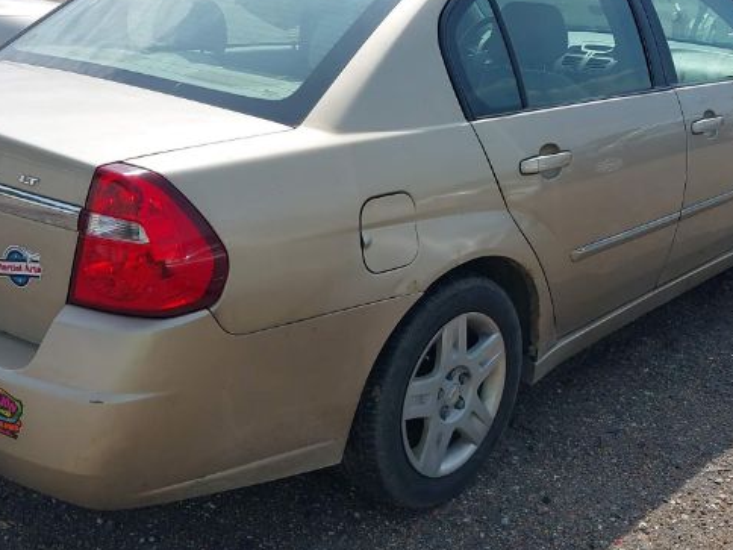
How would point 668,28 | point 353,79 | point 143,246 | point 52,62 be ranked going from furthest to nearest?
point 668,28
point 52,62
point 353,79
point 143,246

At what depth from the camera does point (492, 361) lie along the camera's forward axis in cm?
313

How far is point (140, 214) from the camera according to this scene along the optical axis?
2256 millimetres

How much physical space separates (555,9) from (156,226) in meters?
1.80

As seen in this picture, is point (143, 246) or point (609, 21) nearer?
point (143, 246)

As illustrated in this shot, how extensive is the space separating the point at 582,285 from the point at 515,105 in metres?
0.68

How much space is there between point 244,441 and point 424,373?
0.64 m

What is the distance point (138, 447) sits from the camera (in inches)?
91.9

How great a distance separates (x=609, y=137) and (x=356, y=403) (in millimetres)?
1320

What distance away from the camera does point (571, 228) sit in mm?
3286

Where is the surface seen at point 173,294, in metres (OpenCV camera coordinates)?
(-0.42, 0.04, 2.29)

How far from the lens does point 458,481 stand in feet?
10.2

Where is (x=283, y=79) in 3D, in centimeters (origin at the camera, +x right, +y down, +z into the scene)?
(-22, -52, 280)

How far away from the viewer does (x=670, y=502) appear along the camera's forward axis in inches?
127

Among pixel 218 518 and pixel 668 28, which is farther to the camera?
pixel 668 28

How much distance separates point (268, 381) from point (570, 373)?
1919 mm

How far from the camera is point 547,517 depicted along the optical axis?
122 inches

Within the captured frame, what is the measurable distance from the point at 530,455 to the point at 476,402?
18.3 inches

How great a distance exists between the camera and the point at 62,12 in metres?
3.64

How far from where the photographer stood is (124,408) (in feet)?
7.48

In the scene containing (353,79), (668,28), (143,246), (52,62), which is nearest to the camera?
(143,246)

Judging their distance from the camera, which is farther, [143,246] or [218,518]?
[218,518]

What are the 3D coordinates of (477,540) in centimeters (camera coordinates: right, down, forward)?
(31, 74, 299)
